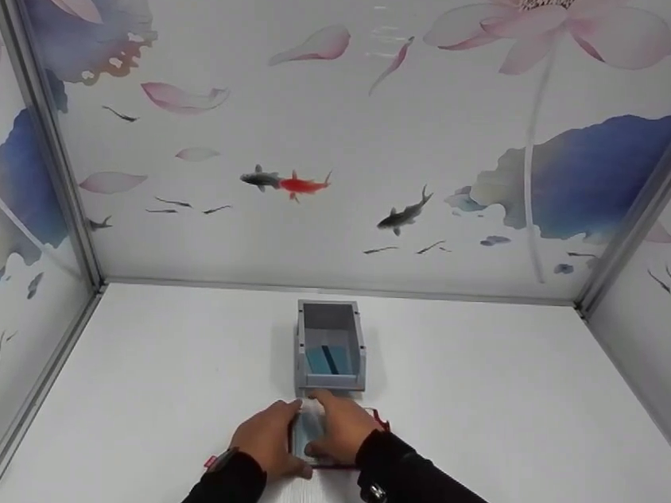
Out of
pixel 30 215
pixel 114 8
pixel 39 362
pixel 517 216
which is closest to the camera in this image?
pixel 114 8

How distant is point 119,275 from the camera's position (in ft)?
3.342

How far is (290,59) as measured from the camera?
741 mm

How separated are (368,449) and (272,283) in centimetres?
56.2

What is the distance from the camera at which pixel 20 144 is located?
0.694 m

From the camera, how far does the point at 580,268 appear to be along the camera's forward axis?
106.3 centimetres

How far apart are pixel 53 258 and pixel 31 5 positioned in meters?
0.470

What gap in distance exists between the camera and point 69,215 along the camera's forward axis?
0.863 m

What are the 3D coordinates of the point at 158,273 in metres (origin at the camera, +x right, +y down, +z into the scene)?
(-0.451, 0.057, 1.029)

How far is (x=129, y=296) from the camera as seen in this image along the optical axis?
3.115 feet

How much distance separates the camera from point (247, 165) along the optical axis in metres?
0.863

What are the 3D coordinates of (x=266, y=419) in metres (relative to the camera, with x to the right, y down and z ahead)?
(-0.109, 0.265, 0.654)

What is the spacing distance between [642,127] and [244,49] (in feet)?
2.465

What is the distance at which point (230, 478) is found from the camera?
535mm

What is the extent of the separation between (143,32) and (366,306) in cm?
72.2

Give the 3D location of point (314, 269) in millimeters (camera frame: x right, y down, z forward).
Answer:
(-53, 45, 1040)

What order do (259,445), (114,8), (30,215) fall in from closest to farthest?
(259,445)
(114,8)
(30,215)

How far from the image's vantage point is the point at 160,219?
3.065 ft

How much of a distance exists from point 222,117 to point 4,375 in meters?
0.618

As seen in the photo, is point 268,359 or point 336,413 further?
point 268,359

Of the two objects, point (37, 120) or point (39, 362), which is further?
point (39, 362)

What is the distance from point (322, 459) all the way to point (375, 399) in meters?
0.160

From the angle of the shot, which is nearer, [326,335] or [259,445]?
[259,445]
